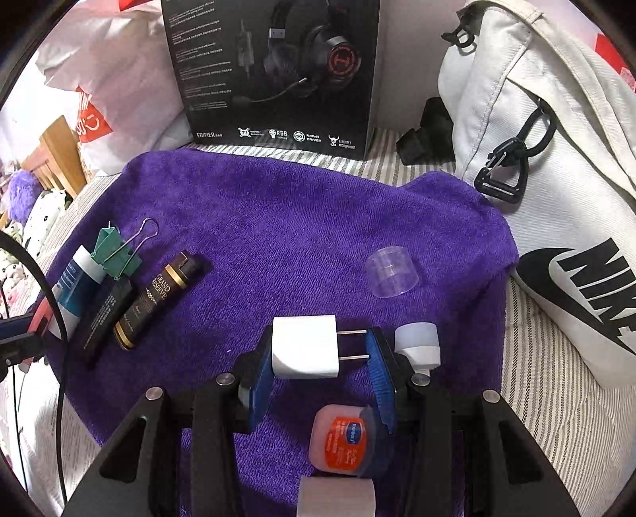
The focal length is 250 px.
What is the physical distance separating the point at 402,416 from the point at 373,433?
0.030 m

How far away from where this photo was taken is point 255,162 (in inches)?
6.27

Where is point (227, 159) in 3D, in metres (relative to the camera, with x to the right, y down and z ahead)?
(-0.074, -0.085, 0.164)

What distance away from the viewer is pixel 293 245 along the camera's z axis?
158 mm

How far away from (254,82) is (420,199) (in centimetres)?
18.1

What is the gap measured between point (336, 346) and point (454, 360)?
0.070 m

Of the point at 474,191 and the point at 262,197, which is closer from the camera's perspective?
the point at 474,191

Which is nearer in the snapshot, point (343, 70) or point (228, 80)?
point (343, 70)

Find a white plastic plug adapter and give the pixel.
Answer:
(305, 346)

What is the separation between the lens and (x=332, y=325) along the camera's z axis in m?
0.105

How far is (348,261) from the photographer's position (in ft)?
0.494

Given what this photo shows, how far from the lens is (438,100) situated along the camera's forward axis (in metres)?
0.206

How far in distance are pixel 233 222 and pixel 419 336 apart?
0.144m

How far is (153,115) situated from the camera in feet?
0.622

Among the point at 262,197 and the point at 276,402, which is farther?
the point at 262,197

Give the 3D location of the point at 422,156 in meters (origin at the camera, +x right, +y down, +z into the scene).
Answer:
(0.101, -0.116, 0.215)

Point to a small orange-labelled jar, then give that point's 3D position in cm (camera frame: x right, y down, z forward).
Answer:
(344,442), at (0.9, 7.1, 8.3)

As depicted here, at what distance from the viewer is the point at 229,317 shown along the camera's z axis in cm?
13.3

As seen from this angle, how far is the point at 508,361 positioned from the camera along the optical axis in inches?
4.68
